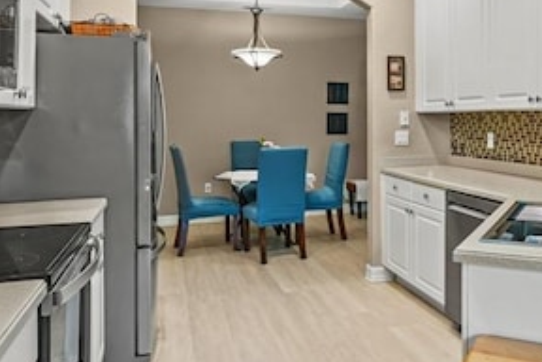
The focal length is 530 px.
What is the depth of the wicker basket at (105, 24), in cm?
280.1
